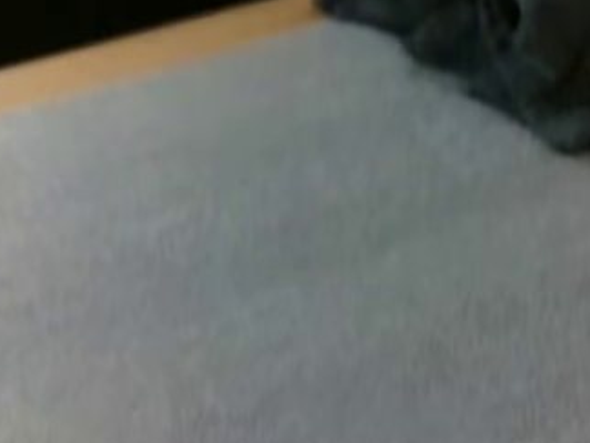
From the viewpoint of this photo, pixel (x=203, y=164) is 66.7 centimetres away.
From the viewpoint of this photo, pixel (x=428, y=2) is 71.5 centimetres away.
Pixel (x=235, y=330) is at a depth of 54.9 centimetres.
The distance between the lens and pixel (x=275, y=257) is 59.0 centimetres.
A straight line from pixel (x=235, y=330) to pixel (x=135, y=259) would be 8.4 centimetres long.
